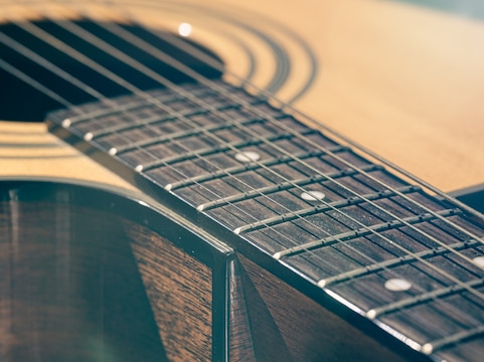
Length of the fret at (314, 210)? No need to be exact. Approx. 51 mm.
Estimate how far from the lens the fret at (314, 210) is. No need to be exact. Approx. 362 mm.
